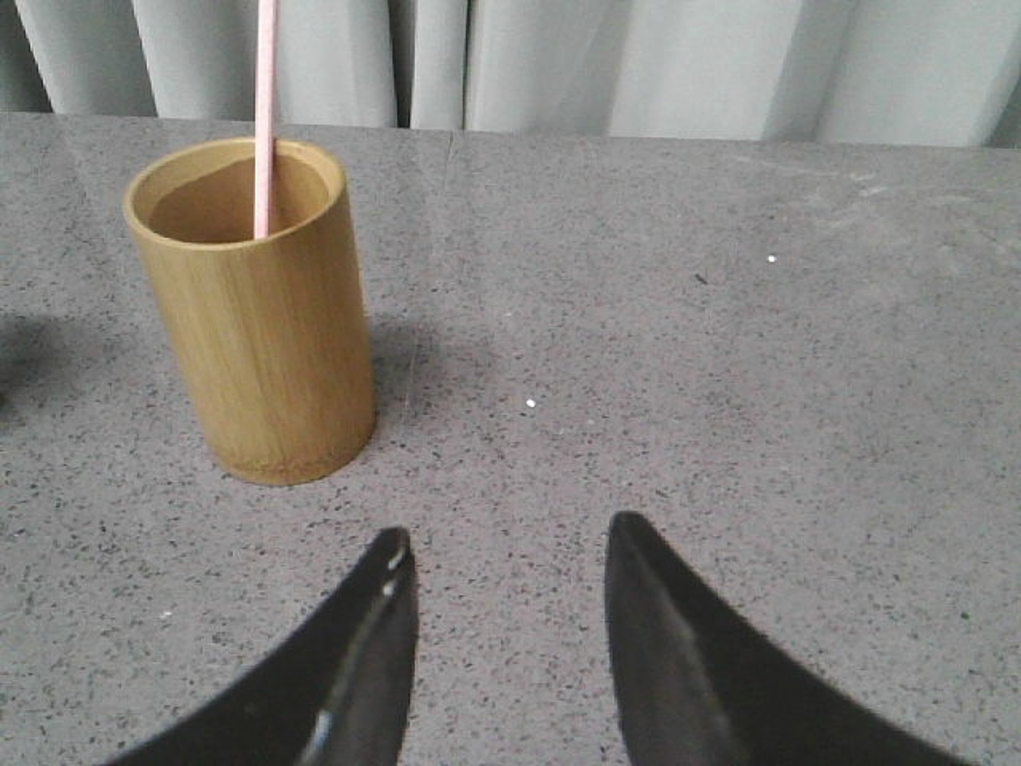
Question: Judging by the image, how wide do you think the bamboo holder located at column 264, row 315 is (centimeters)? Digits only.
Answer: 7.5

Question: Work out how long the bamboo holder located at column 264, row 315 is. I need it in centimeters. Digits only.
Answer: 14.7

Question: I'd like the distance from the camera to the bamboo holder located at column 264, row 315. I need it in centimeters. Digits only.
Answer: 28.5

